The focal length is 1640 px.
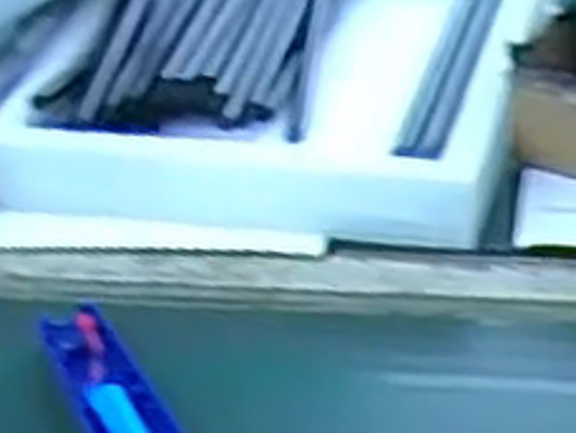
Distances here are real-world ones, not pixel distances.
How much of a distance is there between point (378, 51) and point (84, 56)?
18.1 centimetres

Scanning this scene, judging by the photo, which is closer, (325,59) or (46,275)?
(46,275)

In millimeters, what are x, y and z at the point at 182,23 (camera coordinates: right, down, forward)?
(-67, -122, 1050)

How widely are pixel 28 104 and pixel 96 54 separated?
0.062 metres

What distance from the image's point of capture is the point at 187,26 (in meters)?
1.043

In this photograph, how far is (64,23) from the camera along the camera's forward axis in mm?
1048

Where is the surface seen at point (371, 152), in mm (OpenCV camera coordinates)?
(47, -36, 935)

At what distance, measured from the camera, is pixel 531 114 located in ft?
2.991

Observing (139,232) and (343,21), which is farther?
(343,21)

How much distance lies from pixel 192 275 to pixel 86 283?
5.6cm

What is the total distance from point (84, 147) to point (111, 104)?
0.099 feet

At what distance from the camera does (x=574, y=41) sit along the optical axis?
97.1 centimetres

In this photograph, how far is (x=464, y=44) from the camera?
1.020 metres

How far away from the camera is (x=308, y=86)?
98.9 cm

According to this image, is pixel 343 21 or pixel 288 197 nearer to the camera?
pixel 288 197

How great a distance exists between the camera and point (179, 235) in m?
0.916

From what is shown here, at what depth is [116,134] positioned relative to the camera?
0.968 meters

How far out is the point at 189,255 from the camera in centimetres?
89.8

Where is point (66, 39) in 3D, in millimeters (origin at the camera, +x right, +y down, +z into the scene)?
(-138, -111, 1036)

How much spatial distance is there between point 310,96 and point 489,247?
164mm

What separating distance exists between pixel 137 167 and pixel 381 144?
0.141 metres
